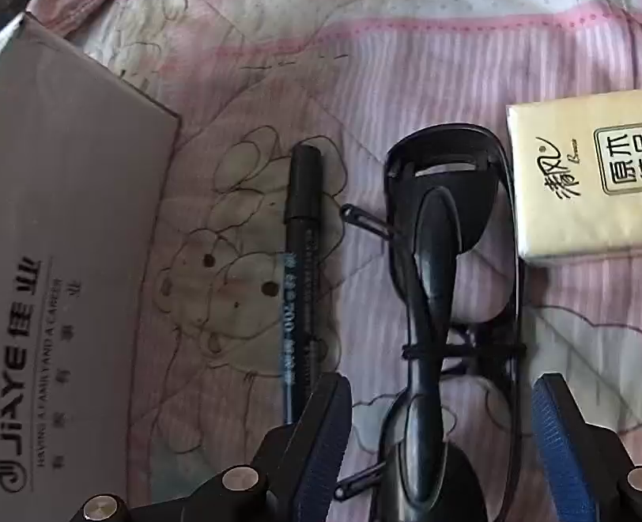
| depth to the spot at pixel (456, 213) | 15.1 cm |
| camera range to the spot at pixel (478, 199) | 15.0 cm |
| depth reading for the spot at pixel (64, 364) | 21.1 cm |
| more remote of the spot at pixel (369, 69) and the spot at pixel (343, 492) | the spot at pixel (369, 69) |
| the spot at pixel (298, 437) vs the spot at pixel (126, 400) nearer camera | the spot at pixel (298, 437) |
